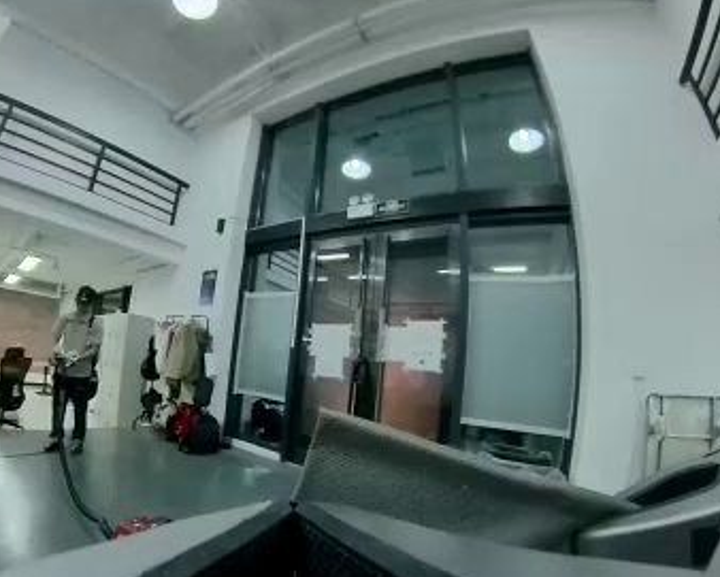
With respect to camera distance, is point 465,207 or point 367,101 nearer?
point 465,207

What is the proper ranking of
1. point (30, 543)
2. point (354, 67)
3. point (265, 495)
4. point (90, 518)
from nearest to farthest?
1. point (30, 543)
2. point (90, 518)
3. point (265, 495)
4. point (354, 67)

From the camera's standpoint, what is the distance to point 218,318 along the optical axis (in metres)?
3.60

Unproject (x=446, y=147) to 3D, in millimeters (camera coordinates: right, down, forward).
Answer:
(951, -1517, 3478)

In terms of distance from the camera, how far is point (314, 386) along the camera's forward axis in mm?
3203

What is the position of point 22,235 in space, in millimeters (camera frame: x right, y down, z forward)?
(-4679, -1021, 3095)

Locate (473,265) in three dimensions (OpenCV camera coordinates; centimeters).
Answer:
(103.0, -22.4, 296.1)

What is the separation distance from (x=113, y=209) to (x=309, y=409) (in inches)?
134.40

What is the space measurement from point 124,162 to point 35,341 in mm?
5566

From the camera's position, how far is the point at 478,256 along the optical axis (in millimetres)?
2964

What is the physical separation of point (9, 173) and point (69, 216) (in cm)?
83.9

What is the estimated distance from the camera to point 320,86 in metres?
3.98

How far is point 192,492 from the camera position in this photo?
1.88 metres

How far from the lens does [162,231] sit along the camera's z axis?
12.879 feet

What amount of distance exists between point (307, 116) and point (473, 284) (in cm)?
334.6

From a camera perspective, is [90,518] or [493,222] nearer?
[90,518]

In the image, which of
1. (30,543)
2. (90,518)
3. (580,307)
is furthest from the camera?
(580,307)

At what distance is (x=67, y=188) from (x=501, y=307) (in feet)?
15.28

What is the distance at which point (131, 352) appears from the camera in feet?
12.34

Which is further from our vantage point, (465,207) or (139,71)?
(139,71)

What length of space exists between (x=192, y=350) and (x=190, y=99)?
164.86 inches

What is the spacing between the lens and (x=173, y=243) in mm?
4136

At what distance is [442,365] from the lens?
9.169 feet
